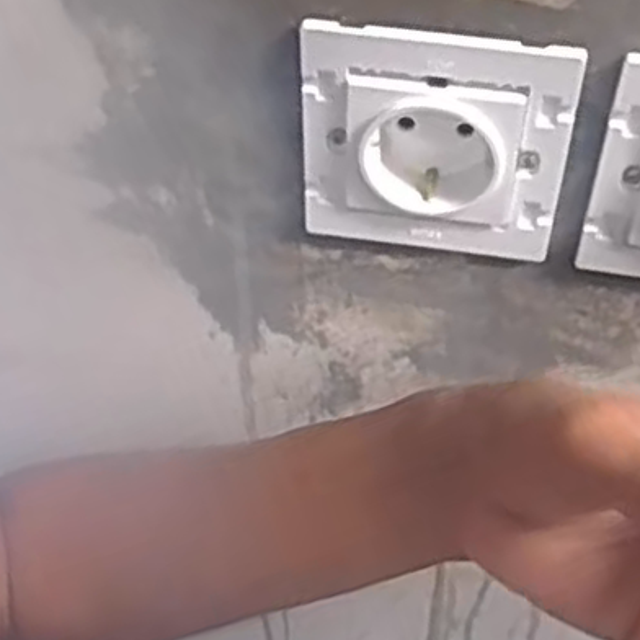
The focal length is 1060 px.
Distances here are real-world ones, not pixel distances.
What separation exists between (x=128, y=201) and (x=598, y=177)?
6.48 inches

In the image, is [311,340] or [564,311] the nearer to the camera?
[564,311]

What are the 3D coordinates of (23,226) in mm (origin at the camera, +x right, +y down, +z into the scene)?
(-111, -35, 402)

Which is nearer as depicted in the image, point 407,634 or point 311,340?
point 311,340

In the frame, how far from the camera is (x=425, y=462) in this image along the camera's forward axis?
327mm

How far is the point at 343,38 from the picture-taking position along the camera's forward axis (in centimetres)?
31.4

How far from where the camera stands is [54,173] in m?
0.38

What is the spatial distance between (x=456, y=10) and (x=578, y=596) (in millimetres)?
170

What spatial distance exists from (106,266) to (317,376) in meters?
0.10

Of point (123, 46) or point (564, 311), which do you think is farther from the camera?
point (564, 311)

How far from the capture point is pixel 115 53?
338 mm

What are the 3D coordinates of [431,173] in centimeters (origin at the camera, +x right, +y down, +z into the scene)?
(3.8, -4.9, 35.8)

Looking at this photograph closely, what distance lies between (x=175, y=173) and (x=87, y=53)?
0.168 feet

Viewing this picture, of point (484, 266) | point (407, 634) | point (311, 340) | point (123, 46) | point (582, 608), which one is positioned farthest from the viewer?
point (407, 634)

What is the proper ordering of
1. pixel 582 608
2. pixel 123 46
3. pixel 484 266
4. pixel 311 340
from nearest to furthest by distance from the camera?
pixel 582 608
pixel 123 46
pixel 484 266
pixel 311 340

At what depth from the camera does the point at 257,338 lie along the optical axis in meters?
0.43

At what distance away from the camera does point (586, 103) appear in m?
0.32

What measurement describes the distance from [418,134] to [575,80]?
6.0 cm

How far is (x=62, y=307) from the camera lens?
43.7 centimetres

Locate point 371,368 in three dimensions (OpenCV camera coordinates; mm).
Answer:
(21, 20, 426)

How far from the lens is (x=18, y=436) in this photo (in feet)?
1.67

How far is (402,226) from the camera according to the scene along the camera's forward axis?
36.1 cm

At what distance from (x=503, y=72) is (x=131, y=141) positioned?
0.13 m
